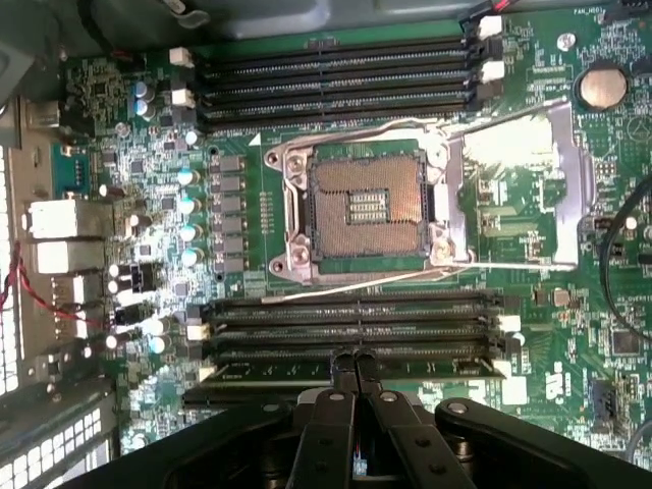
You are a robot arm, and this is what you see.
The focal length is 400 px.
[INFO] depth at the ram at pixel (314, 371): 0.20 m
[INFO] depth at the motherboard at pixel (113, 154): 0.21 m
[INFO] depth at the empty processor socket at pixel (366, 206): 0.20 m
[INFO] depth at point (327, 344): 0.20 m
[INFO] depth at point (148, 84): 0.21 m
